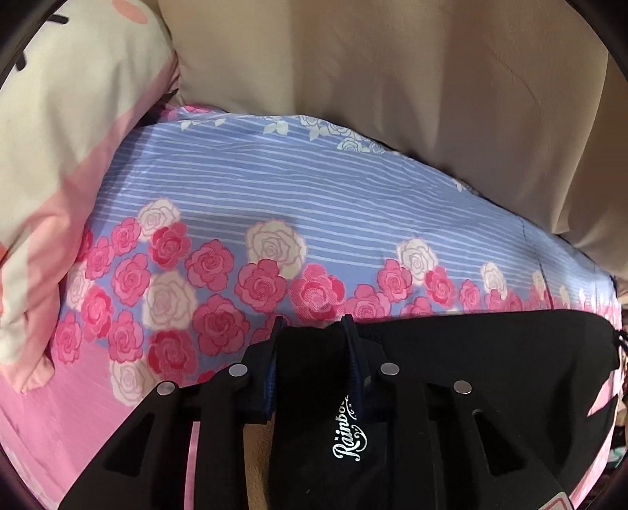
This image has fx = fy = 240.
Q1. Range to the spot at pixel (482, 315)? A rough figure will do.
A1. 16 centimeters

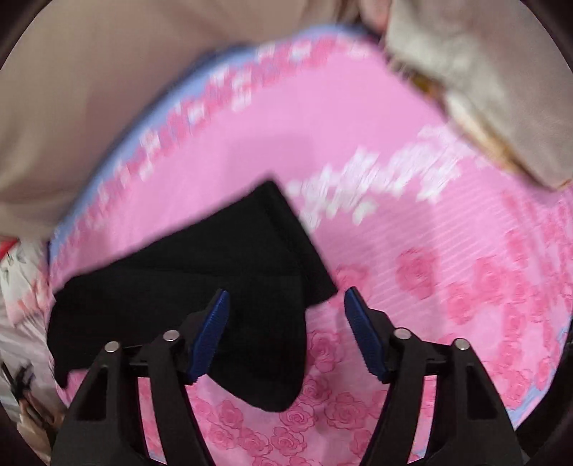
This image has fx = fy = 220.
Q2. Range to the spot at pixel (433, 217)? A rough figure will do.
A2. 15 centimeters

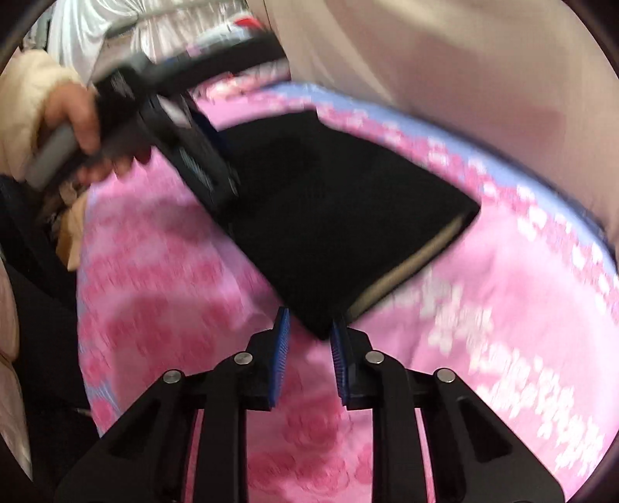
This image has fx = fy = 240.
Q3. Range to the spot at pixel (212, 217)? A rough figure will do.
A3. 23 centimeters

